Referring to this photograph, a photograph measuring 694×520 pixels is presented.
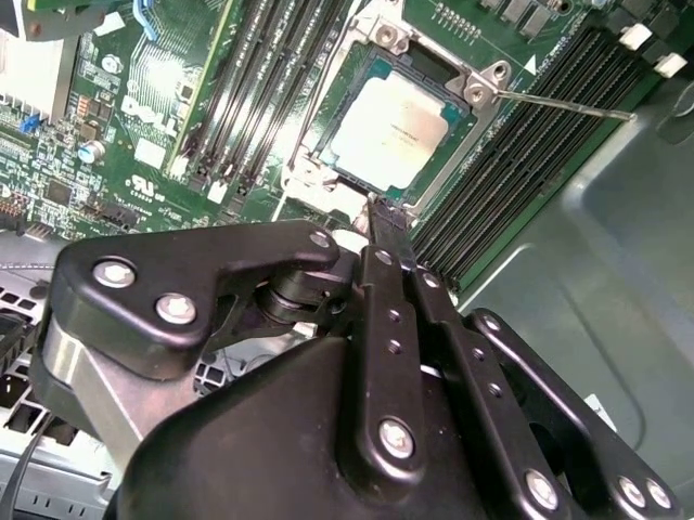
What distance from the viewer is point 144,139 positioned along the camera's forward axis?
20.5 centimetres

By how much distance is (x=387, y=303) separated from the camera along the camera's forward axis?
99 millimetres

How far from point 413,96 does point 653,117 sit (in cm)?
10.8

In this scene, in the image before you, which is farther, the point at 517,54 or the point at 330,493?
the point at 517,54

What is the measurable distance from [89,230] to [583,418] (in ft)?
0.805

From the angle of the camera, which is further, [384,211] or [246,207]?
[246,207]

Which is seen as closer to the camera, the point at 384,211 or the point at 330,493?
the point at 330,493

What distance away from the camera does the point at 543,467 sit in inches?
2.81

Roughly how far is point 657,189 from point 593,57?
0.061m

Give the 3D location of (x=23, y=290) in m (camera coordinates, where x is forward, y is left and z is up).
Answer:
(0.271, 0.206, -0.021)

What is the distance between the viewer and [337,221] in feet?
0.751

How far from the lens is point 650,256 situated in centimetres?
16.1

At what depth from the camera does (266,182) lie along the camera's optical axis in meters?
0.217

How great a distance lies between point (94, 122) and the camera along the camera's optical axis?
20.1cm

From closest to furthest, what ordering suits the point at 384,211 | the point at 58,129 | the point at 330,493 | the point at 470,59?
the point at 330,493 → the point at 384,211 → the point at 470,59 → the point at 58,129

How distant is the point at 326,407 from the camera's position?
0.237 ft

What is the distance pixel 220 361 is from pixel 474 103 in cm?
23.4

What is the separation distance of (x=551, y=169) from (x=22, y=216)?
0.277 meters

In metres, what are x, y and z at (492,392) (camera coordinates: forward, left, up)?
(0.087, -0.030, -0.027)

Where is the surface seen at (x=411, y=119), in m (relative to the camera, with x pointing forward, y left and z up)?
(0.190, -0.029, 0.061)

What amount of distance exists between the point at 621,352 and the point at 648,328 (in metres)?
0.012

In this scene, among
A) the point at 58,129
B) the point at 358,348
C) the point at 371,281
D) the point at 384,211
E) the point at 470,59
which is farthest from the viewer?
the point at 58,129

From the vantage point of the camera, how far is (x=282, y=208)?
22.5 cm
